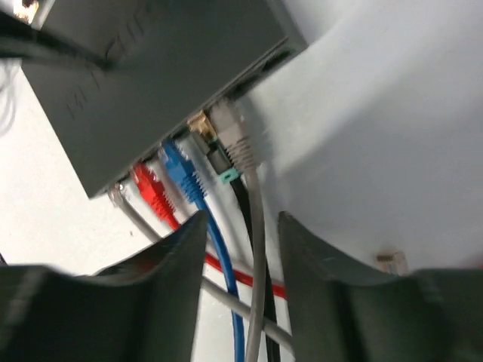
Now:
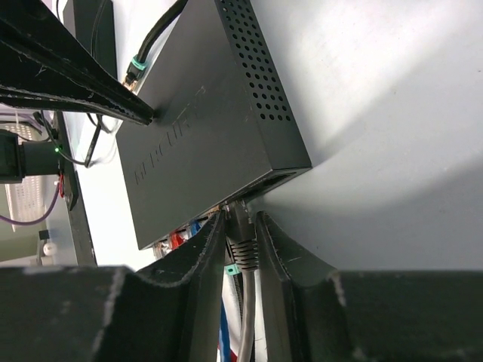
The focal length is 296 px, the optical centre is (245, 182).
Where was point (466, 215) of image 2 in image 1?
[467, 52]
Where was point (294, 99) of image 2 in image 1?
out of view
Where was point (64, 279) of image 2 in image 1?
on the gripper
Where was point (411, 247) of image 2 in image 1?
[420, 99]
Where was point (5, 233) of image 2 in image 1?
out of view
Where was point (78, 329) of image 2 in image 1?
on the gripper
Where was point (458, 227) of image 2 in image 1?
[461, 65]
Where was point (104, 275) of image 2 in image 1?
on the gripper
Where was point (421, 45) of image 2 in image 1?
out of view
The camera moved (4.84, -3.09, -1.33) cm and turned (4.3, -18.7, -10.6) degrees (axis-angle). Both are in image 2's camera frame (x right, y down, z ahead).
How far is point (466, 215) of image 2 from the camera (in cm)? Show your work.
Same point in image 1: (467, 52)
Lens distortion: small
Corrected for the turn = (467, 52) rotated by (-4.3, 18.7, 10.6) degrees = (695, 99)
Disparity in x = 695 - 466 = 229 px
Pixels from centre = 695 - 245 = 450 px
Depth = (focal length * move right - pixels from centre * move ahead) / disparity = (296 * 4.84 - 450 * (-1.33)) / 229 = (1432.64 - (-598.5)) / 229 = 2031.14 / 229 = 8.9 cm
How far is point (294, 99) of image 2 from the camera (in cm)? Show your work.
Same point in image 1: out of view, so can't triangulate
Estimated depth ≈ 13.3 cm
